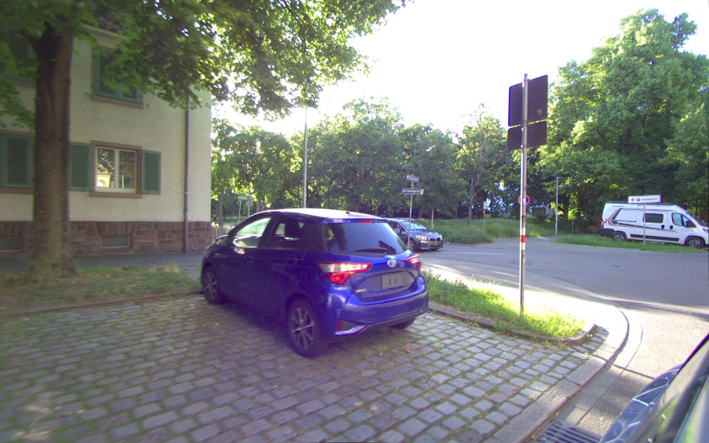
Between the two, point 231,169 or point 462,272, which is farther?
point 231,169

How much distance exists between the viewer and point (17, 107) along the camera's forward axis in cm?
723

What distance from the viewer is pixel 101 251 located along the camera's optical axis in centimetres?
1097

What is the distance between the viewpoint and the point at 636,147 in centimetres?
3127

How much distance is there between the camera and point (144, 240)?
1174 cm

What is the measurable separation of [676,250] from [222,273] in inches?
888

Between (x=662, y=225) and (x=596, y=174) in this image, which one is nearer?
(x=662, y=225)

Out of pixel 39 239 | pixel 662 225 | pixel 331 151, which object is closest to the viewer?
pixel 39 239

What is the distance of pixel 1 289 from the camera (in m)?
5.73

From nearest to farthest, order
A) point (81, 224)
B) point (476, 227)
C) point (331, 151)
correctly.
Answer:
point (81, 224), point (476, 227), point (331, 151)

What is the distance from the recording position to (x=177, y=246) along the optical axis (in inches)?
488

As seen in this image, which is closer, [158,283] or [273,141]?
[158,283]

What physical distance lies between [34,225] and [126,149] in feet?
19.3

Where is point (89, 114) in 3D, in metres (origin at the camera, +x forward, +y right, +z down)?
(10.78, -7.67, -2.89)

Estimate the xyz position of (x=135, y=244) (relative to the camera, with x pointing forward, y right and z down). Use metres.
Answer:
(11.57, -6.76, 0.83)

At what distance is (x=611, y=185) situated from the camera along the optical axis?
27.8m

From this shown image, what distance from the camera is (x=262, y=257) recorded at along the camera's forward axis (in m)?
4.47

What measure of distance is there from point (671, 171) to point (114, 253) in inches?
1378

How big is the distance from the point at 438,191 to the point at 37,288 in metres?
22.8

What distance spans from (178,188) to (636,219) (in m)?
25.0

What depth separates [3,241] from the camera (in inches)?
382

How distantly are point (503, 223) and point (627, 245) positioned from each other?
12.9 meters

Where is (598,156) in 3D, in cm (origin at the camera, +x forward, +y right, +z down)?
(2780, 1883, -445)
